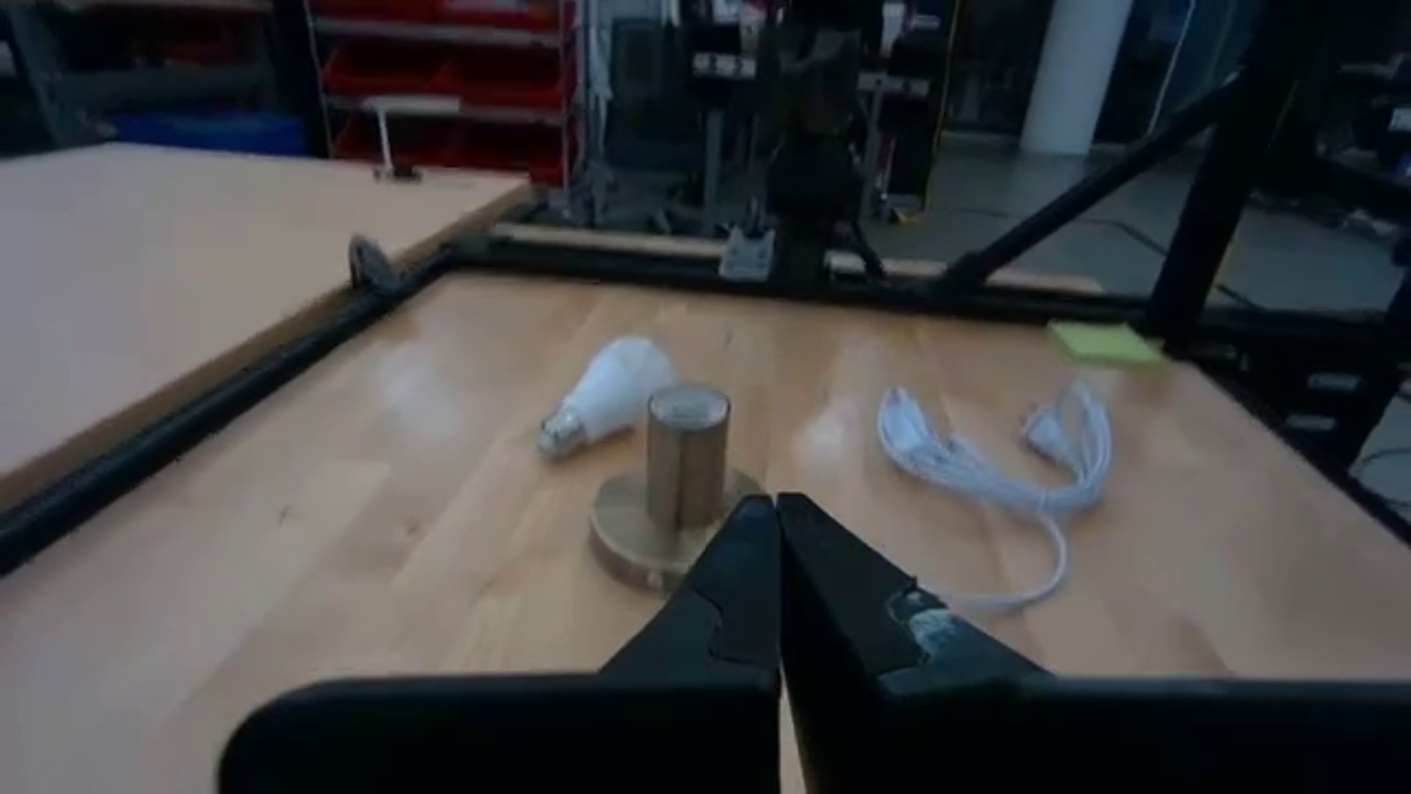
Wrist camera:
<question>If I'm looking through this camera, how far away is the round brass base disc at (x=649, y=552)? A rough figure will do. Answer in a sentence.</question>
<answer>The distance from the camera to the round brass base disc at (x=649, y=552) is 35 cm.</answer>
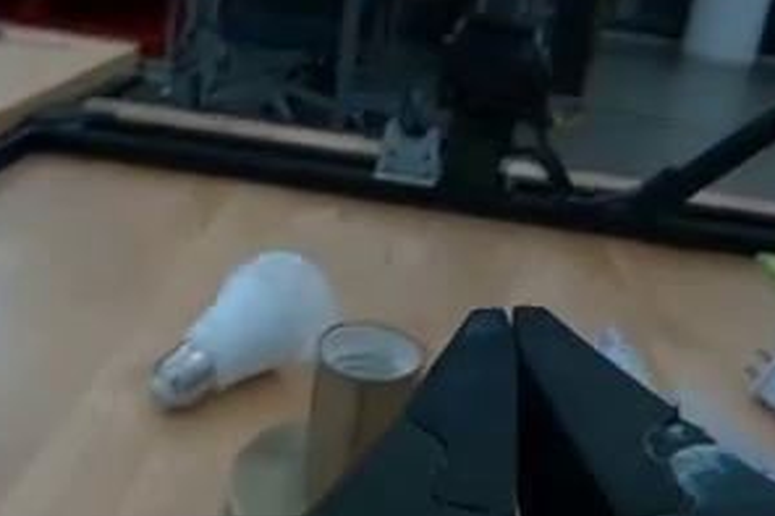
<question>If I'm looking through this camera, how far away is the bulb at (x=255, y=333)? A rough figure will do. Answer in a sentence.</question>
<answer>The distance from the camera to the bulb at (x=255, y=333) is 41 cm.</answer>
